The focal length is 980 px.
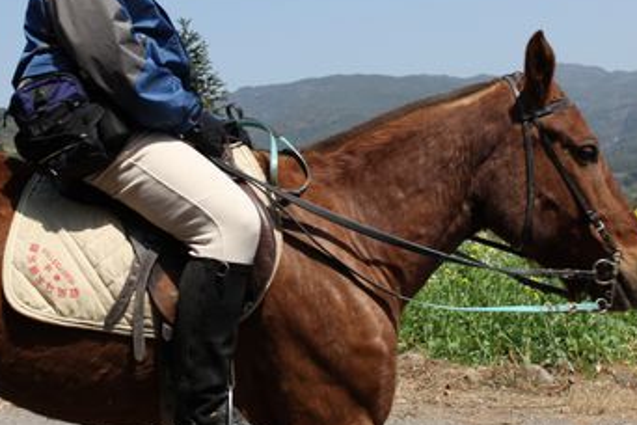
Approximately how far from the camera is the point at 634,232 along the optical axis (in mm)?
4169

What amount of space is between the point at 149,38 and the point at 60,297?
101cm

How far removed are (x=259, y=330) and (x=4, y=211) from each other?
109cm

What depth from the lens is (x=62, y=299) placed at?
3596 millimetres

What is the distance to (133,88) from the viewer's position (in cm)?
343

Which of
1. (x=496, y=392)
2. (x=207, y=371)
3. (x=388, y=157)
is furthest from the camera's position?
(x=496, y=392)

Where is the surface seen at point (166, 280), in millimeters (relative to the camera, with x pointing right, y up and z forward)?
(-570, -252, 3684)

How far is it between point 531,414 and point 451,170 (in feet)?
12.3

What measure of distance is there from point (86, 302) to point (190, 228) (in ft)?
1.55

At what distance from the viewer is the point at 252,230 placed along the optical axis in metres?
3.60

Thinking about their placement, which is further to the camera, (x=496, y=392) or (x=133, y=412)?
(x=496, y=392)

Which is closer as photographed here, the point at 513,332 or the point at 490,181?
the point at 490,181

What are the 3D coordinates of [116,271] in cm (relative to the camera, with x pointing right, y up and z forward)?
(-75, -22, 364)

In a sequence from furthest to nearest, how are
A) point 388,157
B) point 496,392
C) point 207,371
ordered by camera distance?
point 496,392, point 388,157, point 207,371

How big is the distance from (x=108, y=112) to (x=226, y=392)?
1092 millimetres

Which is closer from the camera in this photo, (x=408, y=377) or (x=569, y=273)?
(x=569, y=273)

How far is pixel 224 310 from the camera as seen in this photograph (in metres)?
3.56

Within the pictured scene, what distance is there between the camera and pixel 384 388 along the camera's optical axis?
3.81 m

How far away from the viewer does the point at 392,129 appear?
13.9 ft

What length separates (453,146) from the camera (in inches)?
164

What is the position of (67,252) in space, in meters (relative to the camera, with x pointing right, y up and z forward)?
(-0.94, -0.15, 3.64)

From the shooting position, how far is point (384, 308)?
13.0 ft

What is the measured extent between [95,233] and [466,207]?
5.12 feet
